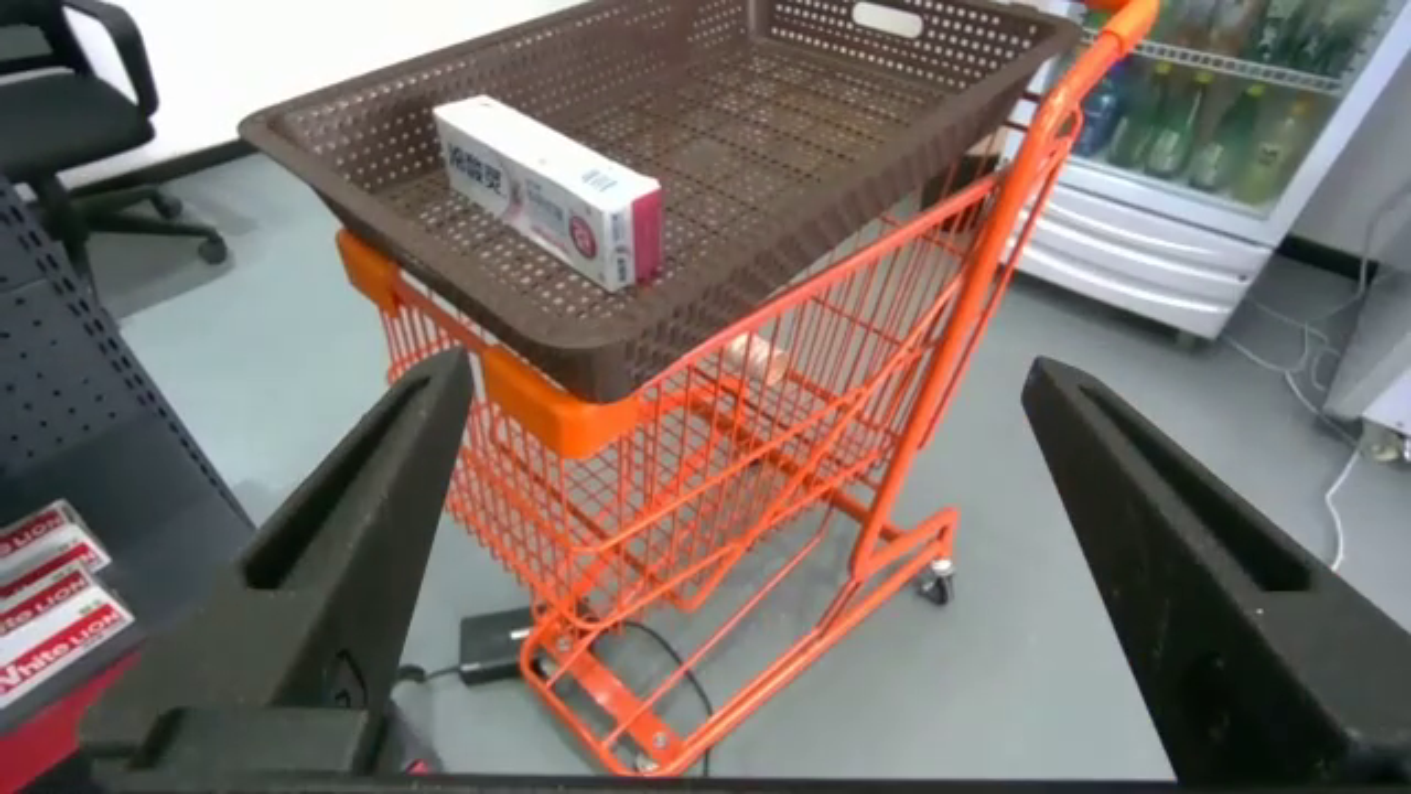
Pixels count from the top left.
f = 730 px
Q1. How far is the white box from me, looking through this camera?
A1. 409 mm

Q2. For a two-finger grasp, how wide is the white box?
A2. 66 mm

